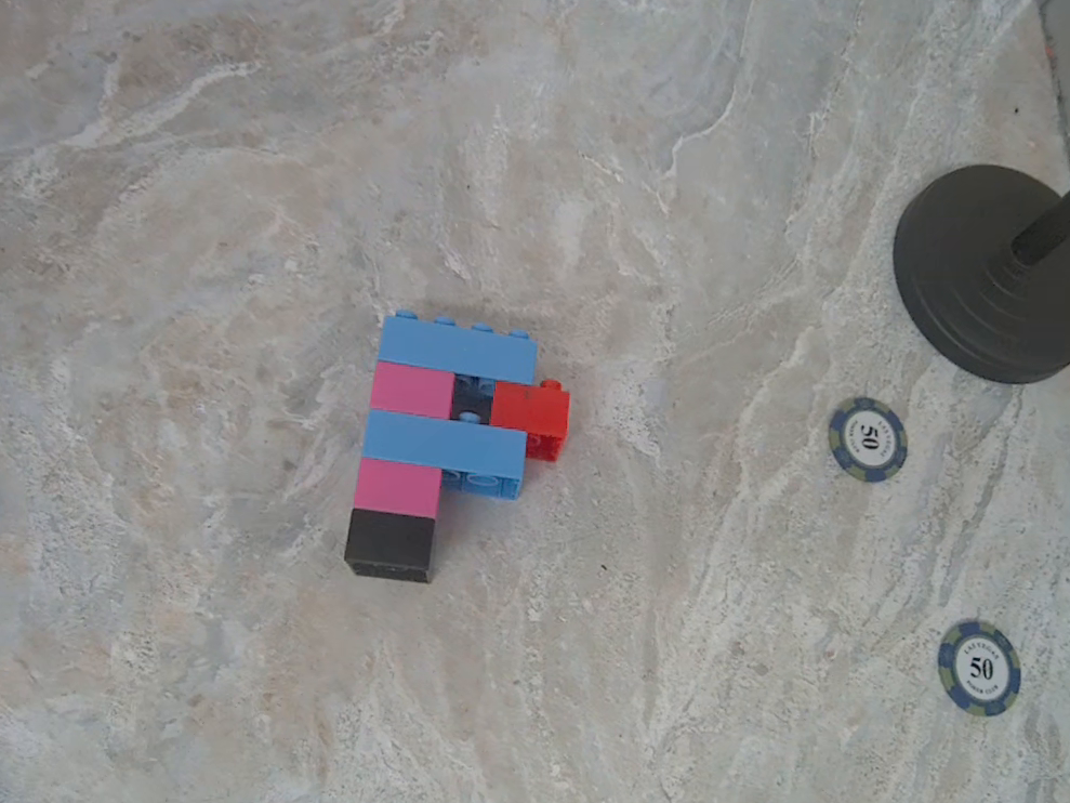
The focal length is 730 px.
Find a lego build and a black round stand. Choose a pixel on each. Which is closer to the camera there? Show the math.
Lego build: at (448, 444), depth ≈ 29.1 cm
Black round stand: at (996, 274), depth ≈ 37.1 cm
Depths: 29.1 < 37.1
Closer to the camera: lego build
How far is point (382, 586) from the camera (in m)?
0.305
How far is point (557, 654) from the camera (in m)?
0.310
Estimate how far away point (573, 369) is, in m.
0.343
